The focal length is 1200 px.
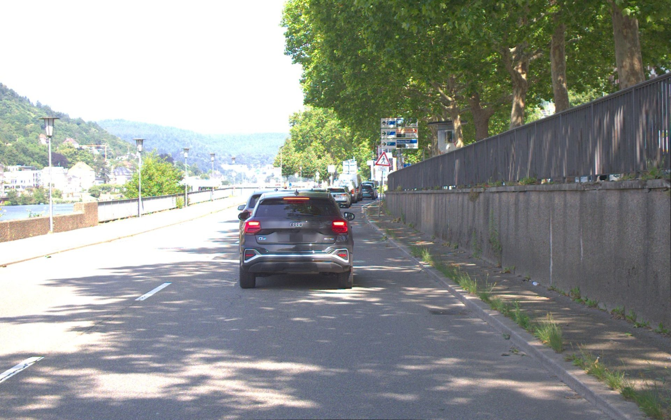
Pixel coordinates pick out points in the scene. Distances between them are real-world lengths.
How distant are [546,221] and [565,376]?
818 cm

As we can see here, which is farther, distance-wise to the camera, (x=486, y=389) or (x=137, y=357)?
(x=137, y=357)

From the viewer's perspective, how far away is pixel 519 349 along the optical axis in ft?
38.5

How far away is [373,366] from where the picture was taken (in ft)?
34.8

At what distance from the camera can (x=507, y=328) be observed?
12.9 metres

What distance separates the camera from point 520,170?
70.4ft

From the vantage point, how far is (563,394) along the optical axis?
9106mm

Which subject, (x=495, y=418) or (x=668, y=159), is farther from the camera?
(x=668, y=159)

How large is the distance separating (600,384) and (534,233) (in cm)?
1034

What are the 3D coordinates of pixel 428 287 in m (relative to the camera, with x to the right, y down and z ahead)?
(1.53, 1.31, 19.23)

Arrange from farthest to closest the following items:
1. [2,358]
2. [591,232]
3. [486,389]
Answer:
[591,232]
[2,358]
[486,389]

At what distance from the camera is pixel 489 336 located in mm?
12890

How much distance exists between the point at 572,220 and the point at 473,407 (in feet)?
25.5

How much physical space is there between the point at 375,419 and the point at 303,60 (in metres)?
58.6

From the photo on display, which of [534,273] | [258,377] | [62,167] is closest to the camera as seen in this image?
[258,377]

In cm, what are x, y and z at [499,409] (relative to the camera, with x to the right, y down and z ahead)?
(118, 144, 854)

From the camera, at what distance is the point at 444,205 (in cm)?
3515

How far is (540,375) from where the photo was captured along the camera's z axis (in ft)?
33.2

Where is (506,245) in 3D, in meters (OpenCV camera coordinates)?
(3.11, 0.71, 21.43)

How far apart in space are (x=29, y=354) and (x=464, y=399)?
4588 mm

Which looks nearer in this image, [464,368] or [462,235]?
[464,368]

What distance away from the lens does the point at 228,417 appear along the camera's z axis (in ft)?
26.9

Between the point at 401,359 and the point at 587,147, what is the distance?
18.9 feet
